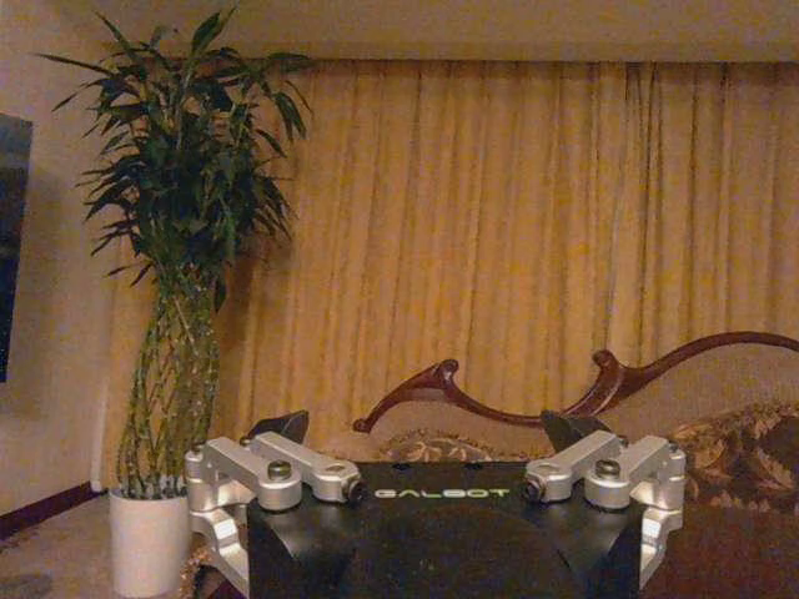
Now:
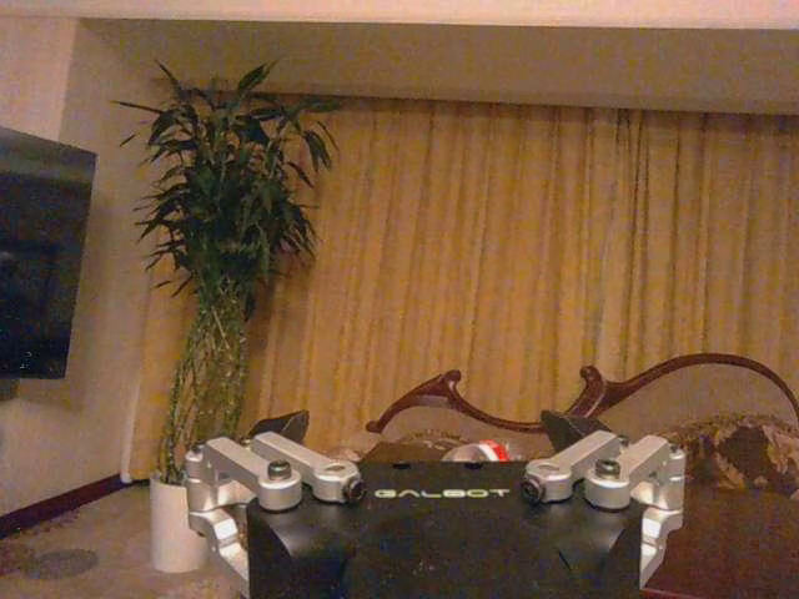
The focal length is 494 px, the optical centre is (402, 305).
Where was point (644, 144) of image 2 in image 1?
[657, 101]
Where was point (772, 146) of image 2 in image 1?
[798, 99]
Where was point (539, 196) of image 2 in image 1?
[541, 163]
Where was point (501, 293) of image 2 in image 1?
[501, 273]
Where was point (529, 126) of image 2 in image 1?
[529, 85]
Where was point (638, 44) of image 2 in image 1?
out of view
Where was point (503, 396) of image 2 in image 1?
[506, 386]
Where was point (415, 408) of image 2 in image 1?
[407, 403]
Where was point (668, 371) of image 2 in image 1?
[694, 353]
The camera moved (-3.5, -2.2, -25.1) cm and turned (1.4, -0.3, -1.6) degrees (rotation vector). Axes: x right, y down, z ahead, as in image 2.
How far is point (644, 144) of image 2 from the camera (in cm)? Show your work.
Same point in image 1: (657, 101)
Lens distortion: small
Corrected for the turn = (657, 101) rotated by (-1.4, 0.3, 1.6) degrees = (663, 122)
Disparity in y = 122 − 144 = -22 px
Pixels from centre = 122 − 305 = -183 px
Depth = (focal length × move down − pixels from centre × move ahead) / disparity = (494 × (-2.2) − (-183) × (-25.1)) / (-22) = (-1086.8 − 4593.3) / (-22) = -5680.1 / (-22) = 258.2 cm
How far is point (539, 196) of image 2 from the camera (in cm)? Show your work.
Same point in image 1: (541, 163)
Lens distortion: small
Corrected for the turn = (541, 163) rotated by (-1.4, 0.3, 1.6) degrees = (547, 180)
Disparity in y = 180 − 196 = -16 px
Pixels from centre = 180 − 305 = -125 px
Depth = (focal length × move down − pixels from centre × move ahead) / disparity = (494 × (-2.2) − (-125) × (-25.1)) / (-16) = (-1086.8 − 3137.5) / (-16) = -4224.3 / (-16) = 264.0 cm
